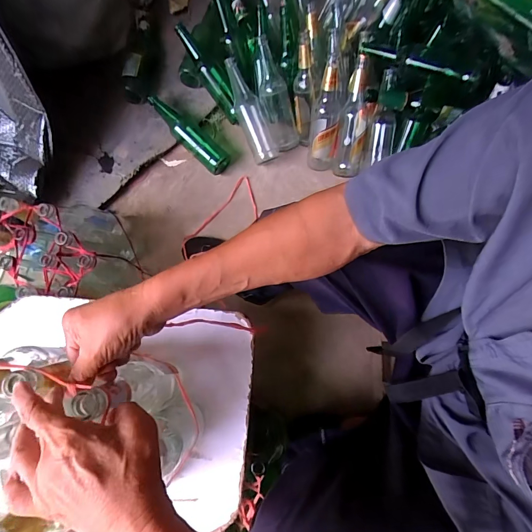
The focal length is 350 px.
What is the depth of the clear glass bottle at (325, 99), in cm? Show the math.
Opposite edges: (336, 33), (317, 170)
Real size ≈ 33.8 cm
Size in pixels = sqrt((336 - 317)^2 + (170 - 33)^2) = 138 px
Depth = focal length * real size / size in pixels = 350 * 33.8 / 138 = 85.7 cm
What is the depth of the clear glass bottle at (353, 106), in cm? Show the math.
Opposite edges: (364, 54), (345, 177)
Real size ≈ 31.1 cm
Size in pixels = sqrt((364 - 345)^2 + (177 - 54)^2) = 124 px
Depth = focal length * real size / size in pixels = 350 * 31.1 / 124 = 87.8 cm
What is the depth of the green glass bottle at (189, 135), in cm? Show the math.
Opposite edges: (148, 96), (225, 169)
Real size ≈ 28.3 cm
Size in pixels = sqrt((225 - 148)^2 + (169 - 96)^2) = 106 px
Depth = focal length * real size / size in pixels = 350 * 28.3 / 106 = 93.4 cm
